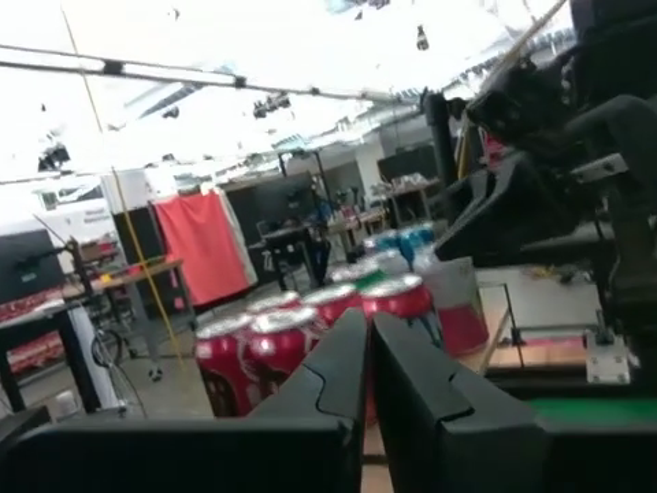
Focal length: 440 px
How far off is the point at column 17, row 314 from the point at column 89, row 343 in m?
0.5
depth of the point at column 39, row 240
I need it in m.
2.9
Tell me whether the point at column 403, row 82 is closer to the camera than the point at column 17, row 314. Write 1 for yes and 0 for no.
0
which is deeper the point at column 89, row 343 or the point at column 270, row 169
point at column 270, row 169
please estimate depth for the point at column 379, row 52
I need it in m.
4.7
What is the true 3D distance from the point at column 39, row 240 to the point at column 403, row 82 in m?
3.8
Find the depth of the point at column 201, row 212. I need it in m.
5.1
Determine the distance from the point at column 270, row 169 to the point at column 379, row 52. I need it in m.
1.7
